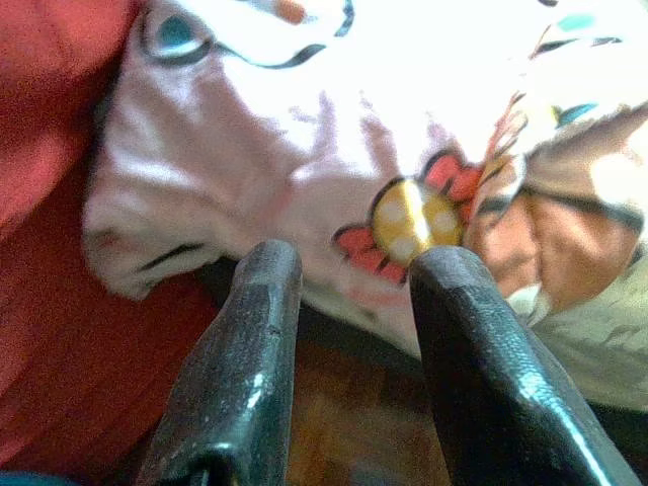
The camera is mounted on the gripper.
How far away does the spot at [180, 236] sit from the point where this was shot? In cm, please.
33.0 cm

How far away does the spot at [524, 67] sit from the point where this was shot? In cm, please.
28.9 cm

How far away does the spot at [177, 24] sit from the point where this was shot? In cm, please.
29.9 cm

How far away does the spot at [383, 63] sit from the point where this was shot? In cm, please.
30.5 cm

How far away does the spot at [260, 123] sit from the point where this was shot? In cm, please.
28.2 cm

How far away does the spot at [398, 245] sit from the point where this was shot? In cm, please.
28.1 cm

